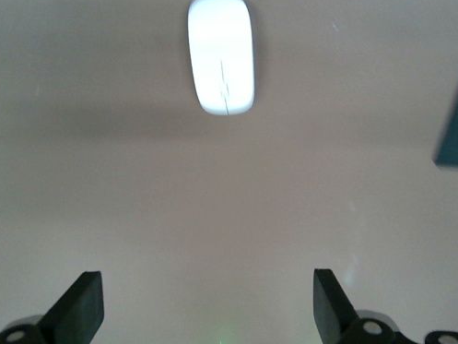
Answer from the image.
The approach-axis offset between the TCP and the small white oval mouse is 16.7 centimeters.
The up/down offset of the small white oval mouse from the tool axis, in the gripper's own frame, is 14.8 centimeters up.
